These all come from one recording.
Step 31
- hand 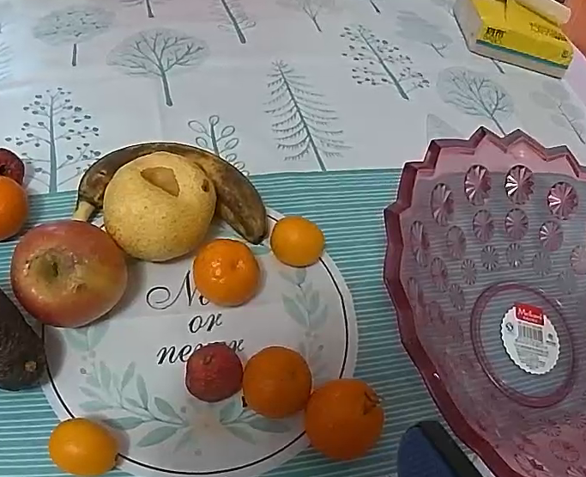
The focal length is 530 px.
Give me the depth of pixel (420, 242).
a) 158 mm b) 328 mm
b
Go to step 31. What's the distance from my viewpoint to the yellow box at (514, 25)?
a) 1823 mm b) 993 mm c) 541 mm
c
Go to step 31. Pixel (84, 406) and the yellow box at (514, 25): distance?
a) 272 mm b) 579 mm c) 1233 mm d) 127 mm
b
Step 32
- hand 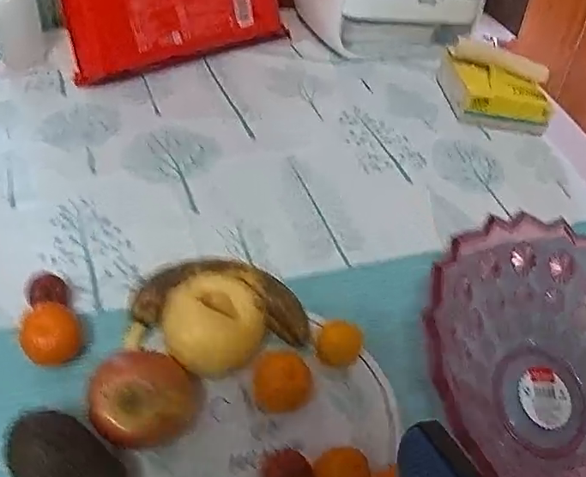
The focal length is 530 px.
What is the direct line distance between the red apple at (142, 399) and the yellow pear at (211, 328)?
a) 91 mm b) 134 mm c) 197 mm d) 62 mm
d
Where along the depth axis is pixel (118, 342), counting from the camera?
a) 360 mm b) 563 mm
a
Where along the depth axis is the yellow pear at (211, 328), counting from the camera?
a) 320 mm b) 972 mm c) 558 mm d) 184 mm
a
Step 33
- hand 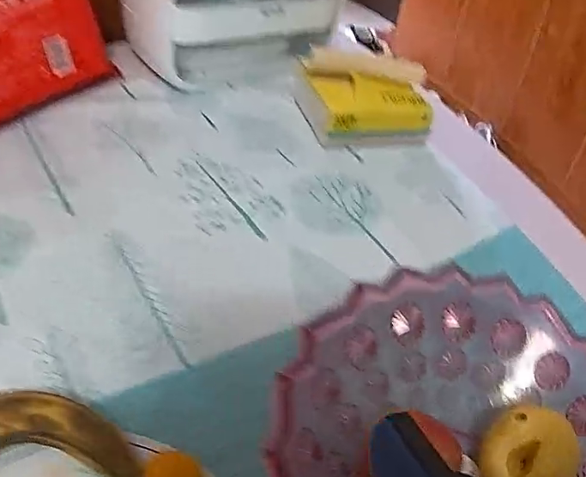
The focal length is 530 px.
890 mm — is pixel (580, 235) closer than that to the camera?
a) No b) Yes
b
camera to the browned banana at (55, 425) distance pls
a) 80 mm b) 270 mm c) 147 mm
b
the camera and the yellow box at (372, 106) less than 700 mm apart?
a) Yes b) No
a
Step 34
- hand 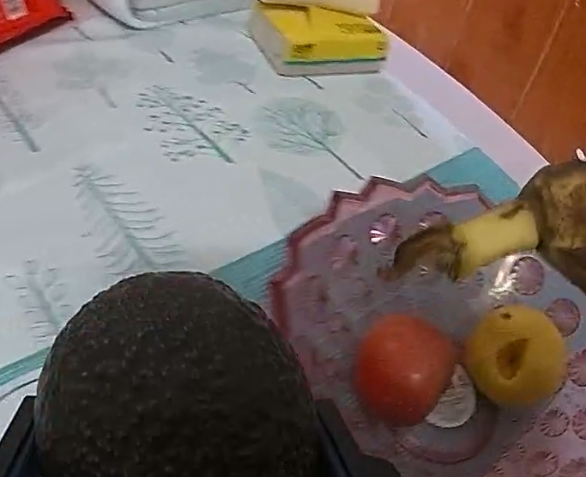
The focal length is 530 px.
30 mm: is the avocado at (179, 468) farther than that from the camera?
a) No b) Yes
b
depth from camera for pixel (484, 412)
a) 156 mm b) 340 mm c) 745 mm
b
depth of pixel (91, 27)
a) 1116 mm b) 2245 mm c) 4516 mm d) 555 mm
d
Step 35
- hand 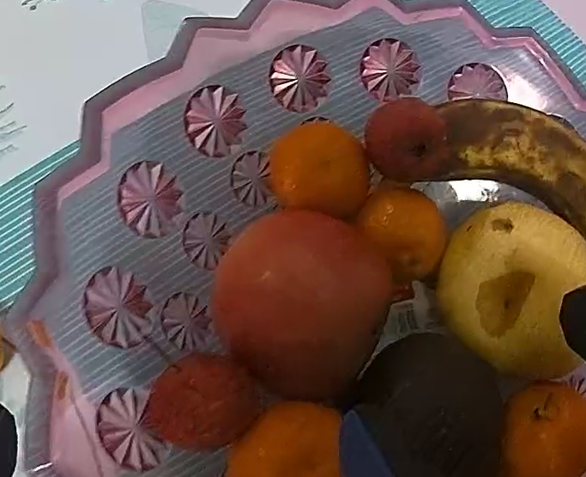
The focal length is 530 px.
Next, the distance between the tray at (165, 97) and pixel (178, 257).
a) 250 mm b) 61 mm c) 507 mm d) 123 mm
b
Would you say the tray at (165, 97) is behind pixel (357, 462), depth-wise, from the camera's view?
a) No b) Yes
b
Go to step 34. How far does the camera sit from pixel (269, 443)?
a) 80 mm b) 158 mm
a
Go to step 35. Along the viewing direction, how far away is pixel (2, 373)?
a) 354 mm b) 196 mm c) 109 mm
b
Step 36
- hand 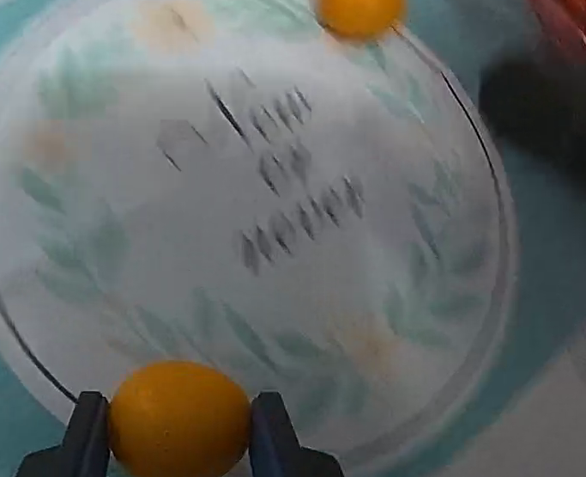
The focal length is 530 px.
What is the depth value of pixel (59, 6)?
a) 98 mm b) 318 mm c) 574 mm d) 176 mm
d
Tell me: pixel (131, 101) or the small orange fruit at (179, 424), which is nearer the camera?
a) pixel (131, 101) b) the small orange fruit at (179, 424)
b
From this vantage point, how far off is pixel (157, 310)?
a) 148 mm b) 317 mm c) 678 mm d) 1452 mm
a
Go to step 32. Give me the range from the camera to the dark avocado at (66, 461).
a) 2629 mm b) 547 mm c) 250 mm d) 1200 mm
c
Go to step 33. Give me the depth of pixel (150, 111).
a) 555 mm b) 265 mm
a
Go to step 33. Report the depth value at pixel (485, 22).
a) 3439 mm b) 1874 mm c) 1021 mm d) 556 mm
b
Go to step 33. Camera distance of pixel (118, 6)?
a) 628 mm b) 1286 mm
a
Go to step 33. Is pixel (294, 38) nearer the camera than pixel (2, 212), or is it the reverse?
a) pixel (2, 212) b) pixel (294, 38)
a
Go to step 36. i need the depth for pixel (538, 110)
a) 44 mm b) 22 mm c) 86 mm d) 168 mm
c
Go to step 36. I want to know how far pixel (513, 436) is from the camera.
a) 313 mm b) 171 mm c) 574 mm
b
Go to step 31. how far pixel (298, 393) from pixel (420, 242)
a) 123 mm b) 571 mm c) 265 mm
a
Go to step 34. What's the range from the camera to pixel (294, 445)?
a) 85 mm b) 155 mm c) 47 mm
a
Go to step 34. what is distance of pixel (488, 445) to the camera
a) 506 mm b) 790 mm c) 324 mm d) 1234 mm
c
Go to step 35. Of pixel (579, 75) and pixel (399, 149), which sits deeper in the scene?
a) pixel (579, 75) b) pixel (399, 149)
a
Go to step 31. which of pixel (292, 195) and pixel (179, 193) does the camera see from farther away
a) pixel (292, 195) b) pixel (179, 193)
a
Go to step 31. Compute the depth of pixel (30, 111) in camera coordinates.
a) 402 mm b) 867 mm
a
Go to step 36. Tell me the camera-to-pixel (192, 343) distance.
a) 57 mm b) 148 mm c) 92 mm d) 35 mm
b
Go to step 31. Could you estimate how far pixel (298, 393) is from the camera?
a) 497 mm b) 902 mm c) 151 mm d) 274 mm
d
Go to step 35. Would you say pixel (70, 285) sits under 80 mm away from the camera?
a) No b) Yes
a
